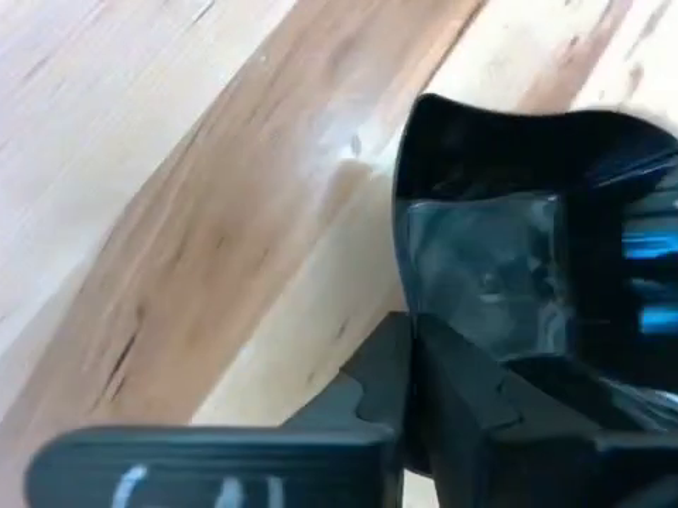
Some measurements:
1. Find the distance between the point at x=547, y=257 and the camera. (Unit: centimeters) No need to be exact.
about 14 centimeters
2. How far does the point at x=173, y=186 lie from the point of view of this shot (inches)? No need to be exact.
about 5 inches
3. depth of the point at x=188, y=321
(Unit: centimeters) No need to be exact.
about 12 centimeters
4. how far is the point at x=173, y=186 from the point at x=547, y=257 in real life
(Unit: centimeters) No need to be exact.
about 11 centimeters
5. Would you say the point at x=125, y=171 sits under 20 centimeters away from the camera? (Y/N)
Y
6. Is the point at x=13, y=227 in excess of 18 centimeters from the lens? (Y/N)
N
